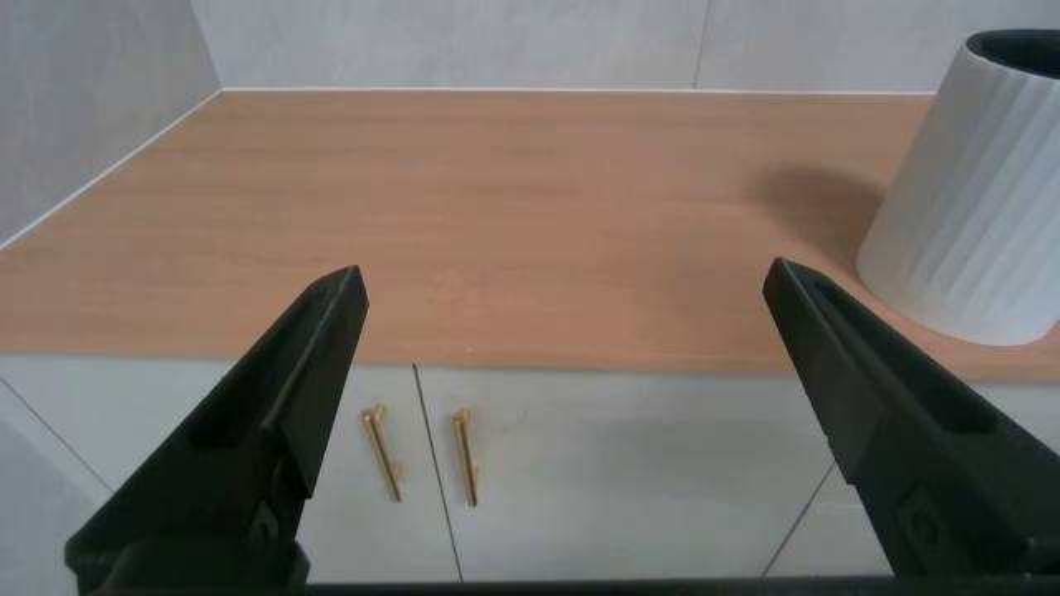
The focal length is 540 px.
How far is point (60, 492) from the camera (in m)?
0.64
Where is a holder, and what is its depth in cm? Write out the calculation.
Location: (978, 199)
Opposite edges: (958, 52), (958, 338)
Size in pixels = 338 - 52 = 286 px
Physical size ≈ 22.7 cm
Distance from the camera = focal length * physical size / size in pixels = 540 * 22.7 / 286 = 42.9 cm
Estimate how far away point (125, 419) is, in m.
0.55
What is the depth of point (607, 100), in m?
0.91
